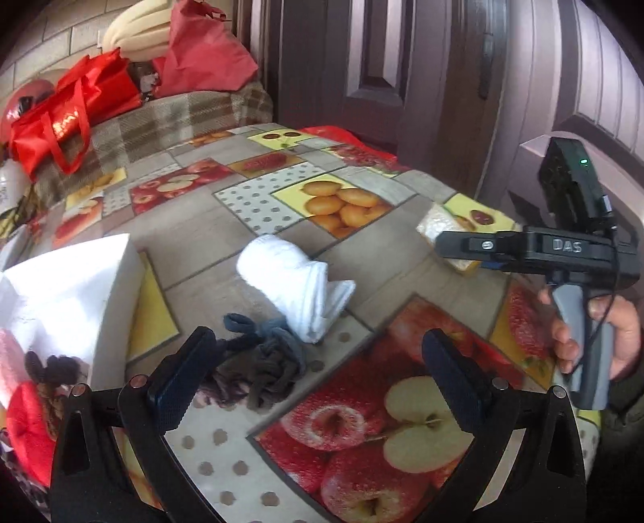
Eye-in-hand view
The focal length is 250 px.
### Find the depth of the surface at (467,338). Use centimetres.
About 15.2 centimetres.

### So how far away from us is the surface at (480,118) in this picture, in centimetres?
Around 32.3 centimetres.

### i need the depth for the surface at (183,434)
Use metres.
0.098 metres or so.

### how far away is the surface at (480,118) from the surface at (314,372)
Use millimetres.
~480 millimetres

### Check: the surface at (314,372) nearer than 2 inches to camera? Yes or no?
No.

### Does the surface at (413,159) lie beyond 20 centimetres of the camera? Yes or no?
Yes.

